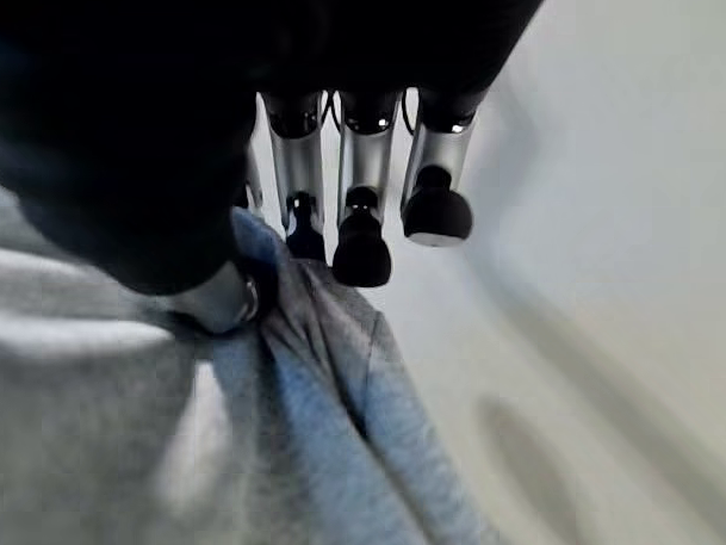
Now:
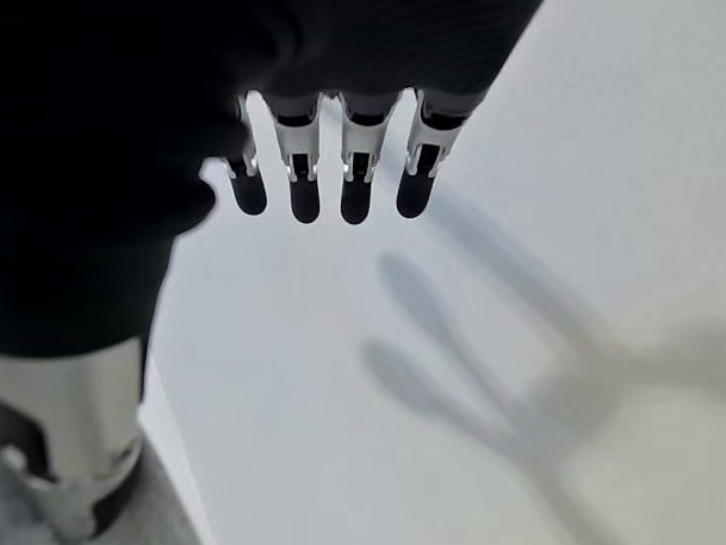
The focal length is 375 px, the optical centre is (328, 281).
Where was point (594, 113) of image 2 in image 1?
out of view
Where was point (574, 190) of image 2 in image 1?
out of view
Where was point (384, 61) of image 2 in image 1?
on the gripper
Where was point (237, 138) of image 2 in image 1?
on the gripper
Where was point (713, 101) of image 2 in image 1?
out of view
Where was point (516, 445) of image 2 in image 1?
out of view
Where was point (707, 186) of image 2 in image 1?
out of view
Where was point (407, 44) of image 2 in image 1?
on the gripper
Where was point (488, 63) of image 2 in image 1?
on the gripper
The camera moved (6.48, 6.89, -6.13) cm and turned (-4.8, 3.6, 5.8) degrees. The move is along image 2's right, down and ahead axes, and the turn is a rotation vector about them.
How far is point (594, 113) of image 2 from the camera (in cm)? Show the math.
Match in image 1: out of view, so can't triangulate
Depth ~ 24.0 cm
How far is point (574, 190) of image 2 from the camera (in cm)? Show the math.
Match in image 1: out of view, so can't triangulate
Depth ~ 23.8 cm
